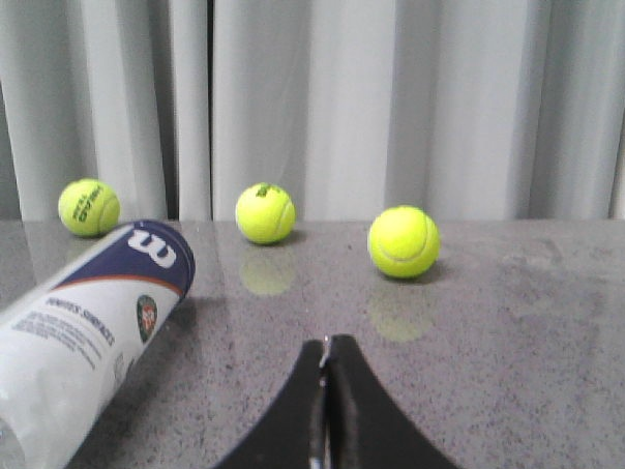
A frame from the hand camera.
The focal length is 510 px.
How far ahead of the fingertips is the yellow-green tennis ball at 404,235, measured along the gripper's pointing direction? about 12.8 inches
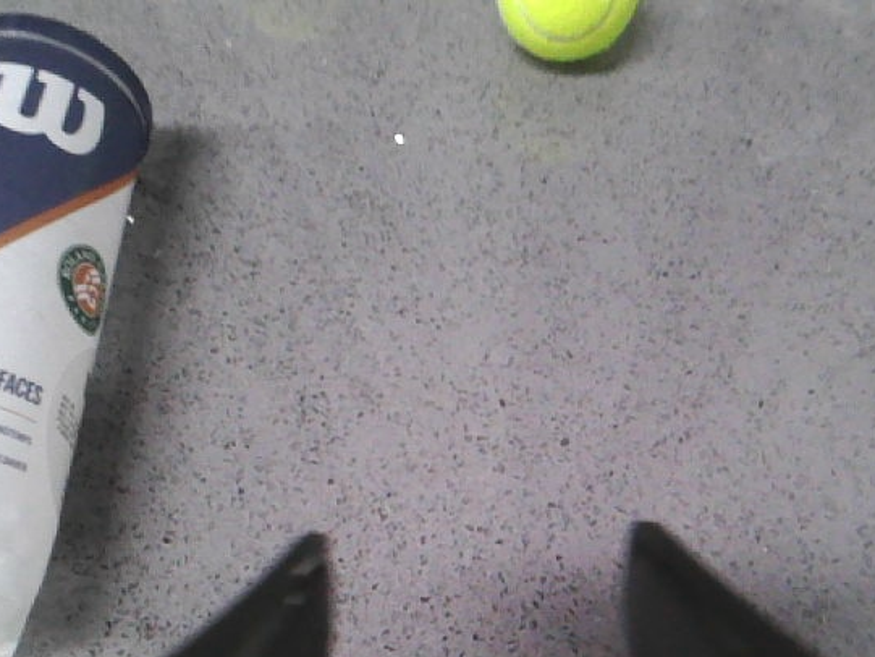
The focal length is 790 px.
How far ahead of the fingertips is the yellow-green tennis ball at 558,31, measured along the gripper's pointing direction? about 11.2 inches
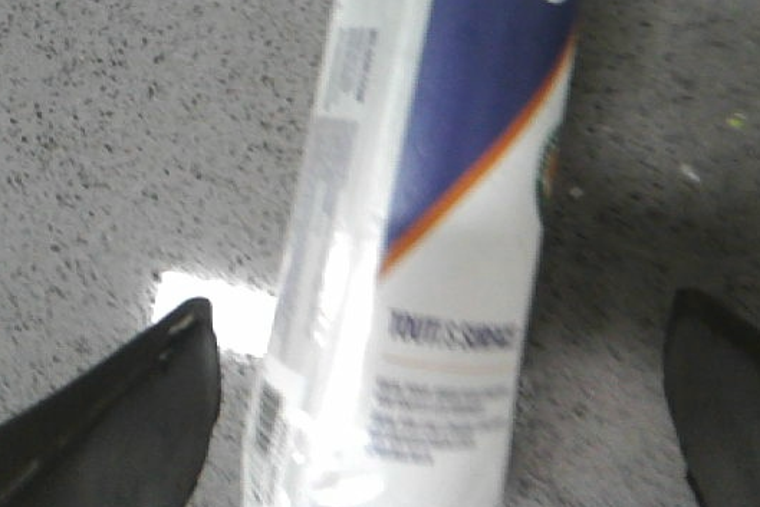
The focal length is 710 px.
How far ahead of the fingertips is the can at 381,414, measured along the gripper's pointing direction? about 1.8 inches
